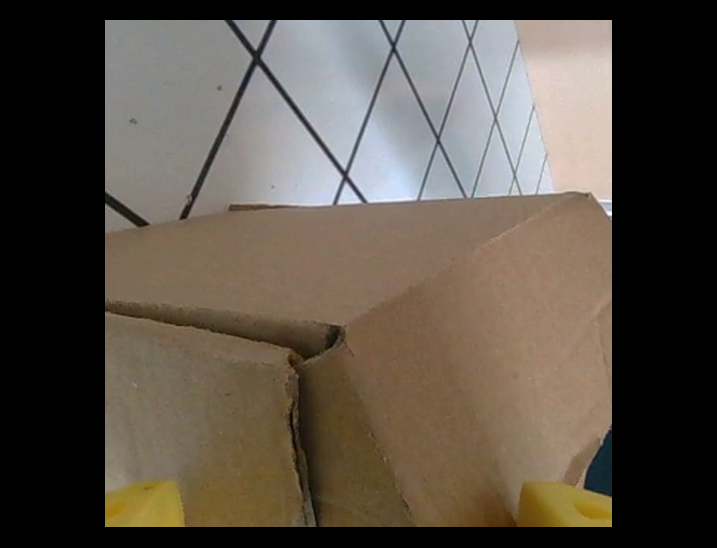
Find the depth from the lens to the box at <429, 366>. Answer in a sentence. I'd say 3.5 in.
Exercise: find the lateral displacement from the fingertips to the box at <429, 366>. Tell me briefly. Maybe 0.5 in right.
